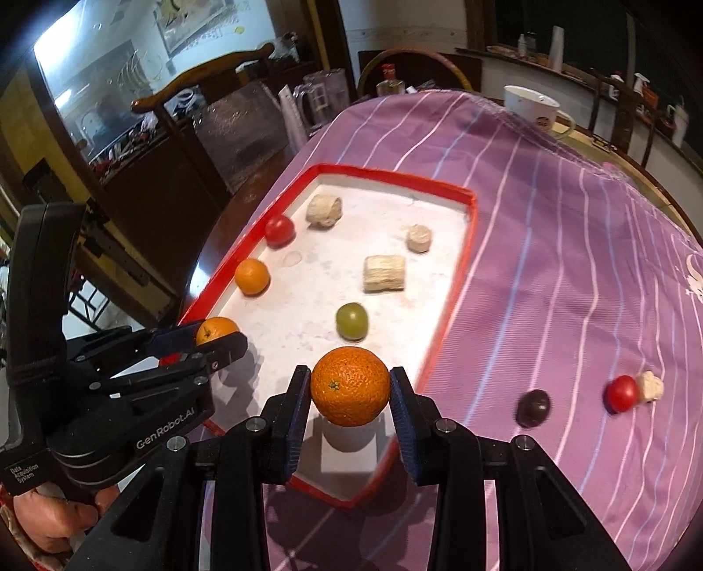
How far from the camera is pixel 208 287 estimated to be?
0.763ft

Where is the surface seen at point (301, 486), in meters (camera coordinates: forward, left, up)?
(0.136, 0.028, -0.112)

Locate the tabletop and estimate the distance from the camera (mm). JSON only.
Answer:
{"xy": [549, 264], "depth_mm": 203}

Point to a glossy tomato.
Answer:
(620, 393)

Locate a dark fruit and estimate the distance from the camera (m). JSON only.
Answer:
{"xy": [533, 407], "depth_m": 0.140}

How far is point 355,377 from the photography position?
104 millimetres

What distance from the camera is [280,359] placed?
8.26 inches

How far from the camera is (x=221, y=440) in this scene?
72mm

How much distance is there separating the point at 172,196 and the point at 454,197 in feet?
3.393

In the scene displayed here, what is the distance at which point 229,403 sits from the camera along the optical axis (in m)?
0.196

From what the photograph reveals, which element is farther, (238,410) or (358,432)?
(238,410)

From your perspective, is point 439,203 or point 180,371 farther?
point 439,203

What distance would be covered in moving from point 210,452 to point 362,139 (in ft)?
1.227

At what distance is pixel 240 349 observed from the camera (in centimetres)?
17.0

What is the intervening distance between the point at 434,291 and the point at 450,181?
149 mm

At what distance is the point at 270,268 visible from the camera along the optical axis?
26.4cm

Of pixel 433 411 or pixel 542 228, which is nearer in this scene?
pixel 433 411

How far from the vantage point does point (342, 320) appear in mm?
199

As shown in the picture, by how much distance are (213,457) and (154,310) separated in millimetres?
1392

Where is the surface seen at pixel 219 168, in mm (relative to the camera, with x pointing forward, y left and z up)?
(546, 311, 329)
